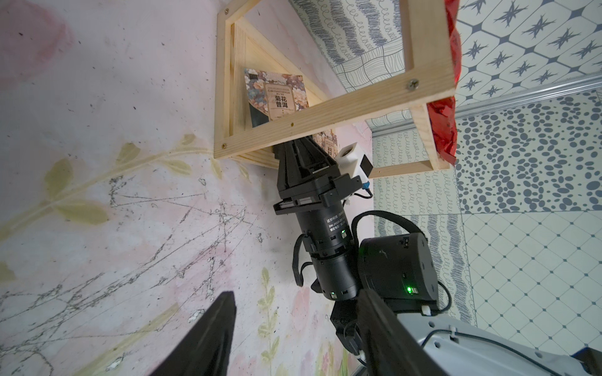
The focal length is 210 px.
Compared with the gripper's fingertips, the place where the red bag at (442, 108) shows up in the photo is higher.
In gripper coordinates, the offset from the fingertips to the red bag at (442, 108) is 158 mm right, 52 mm up and 176 mm forward.
